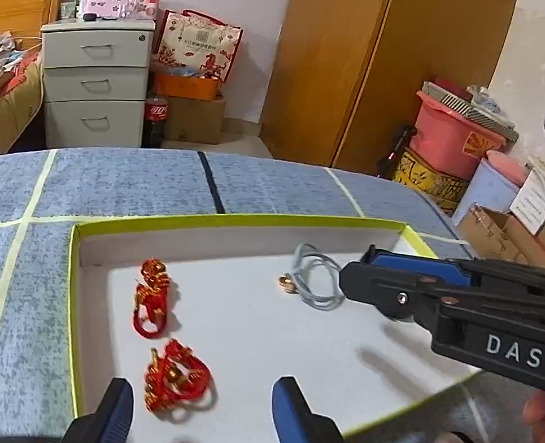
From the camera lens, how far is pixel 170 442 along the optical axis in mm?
127

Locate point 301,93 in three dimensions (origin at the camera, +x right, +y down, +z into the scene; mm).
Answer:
(138, -531, 1374)

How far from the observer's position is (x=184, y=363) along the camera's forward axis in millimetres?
157

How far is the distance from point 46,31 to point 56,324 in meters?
1.196

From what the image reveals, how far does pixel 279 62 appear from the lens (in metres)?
1.596

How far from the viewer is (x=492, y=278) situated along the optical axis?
161 mm

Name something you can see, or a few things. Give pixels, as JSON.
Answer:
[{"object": "grey cord bracelet", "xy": [310, 280]}]

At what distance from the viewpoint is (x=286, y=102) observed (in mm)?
1510

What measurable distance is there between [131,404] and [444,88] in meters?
1.203

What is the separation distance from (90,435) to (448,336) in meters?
0.113

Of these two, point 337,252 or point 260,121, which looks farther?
point 260,121

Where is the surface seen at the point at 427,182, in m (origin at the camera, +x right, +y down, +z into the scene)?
(0.512, -0.147, 1.063)

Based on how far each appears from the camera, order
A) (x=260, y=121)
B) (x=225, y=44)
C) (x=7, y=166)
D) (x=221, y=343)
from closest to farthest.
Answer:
(x=221, y=343)
(x=7, y=166)
(x=225, y=44)
(x=260, y=121)

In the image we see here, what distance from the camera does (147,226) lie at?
205mm

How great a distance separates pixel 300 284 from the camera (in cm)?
22.8

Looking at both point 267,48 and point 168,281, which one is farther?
point 267,48

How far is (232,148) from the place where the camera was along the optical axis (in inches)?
66.32

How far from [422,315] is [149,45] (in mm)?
1232
